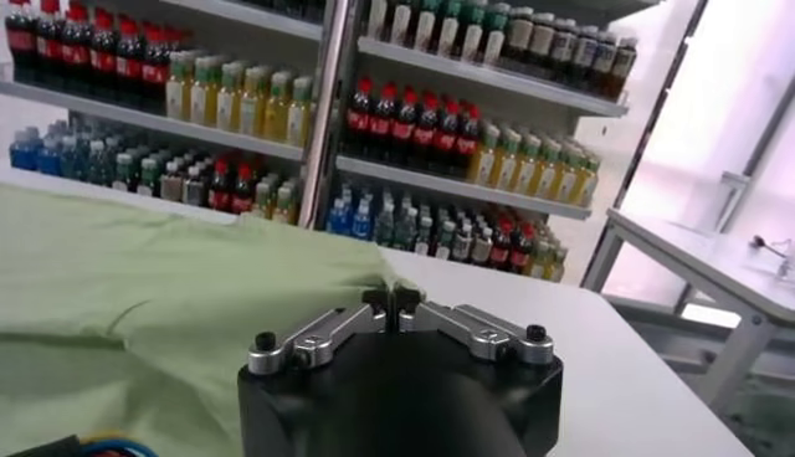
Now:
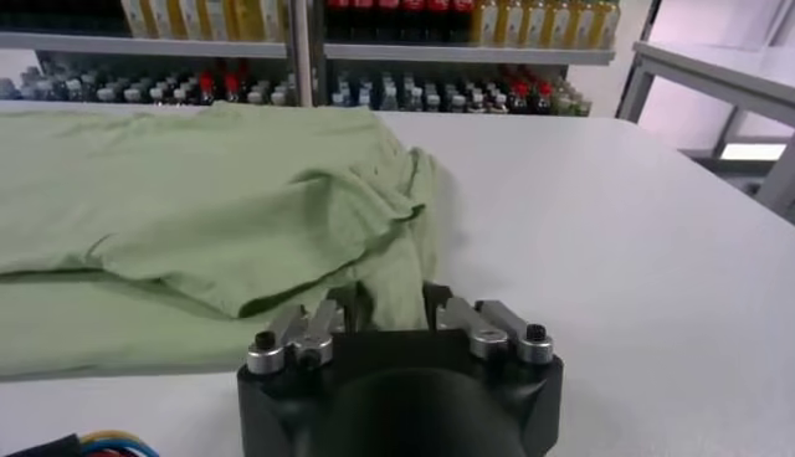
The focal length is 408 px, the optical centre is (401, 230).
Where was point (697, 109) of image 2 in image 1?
[660, 271]
